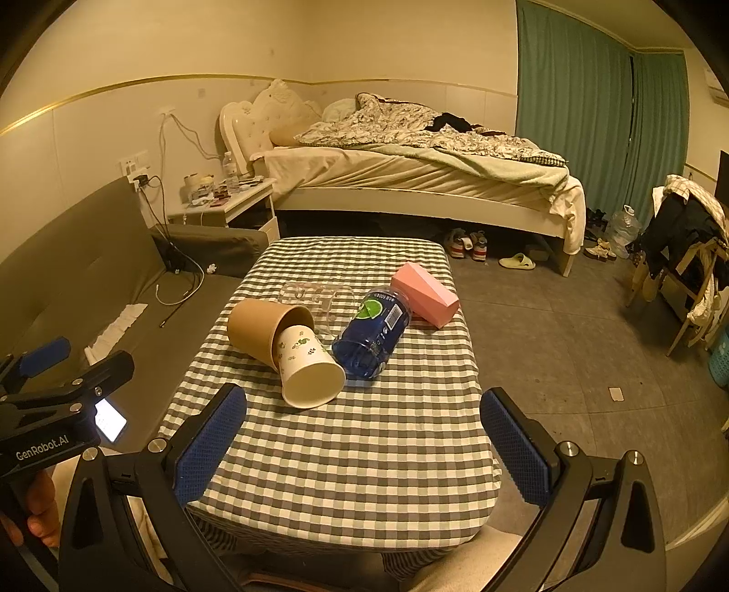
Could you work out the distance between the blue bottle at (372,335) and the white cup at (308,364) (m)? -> They're about 0.081 meters apart.
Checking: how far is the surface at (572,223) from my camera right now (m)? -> Approximately 1.204 meters.
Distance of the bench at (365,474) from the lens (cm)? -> Maybe 24.5 centimeters.
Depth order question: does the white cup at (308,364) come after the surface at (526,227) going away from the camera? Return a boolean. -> False
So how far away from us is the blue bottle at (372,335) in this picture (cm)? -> Roughly 31.4 centimeters.
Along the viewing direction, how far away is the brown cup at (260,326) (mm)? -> Estimated at 305 millimeters.
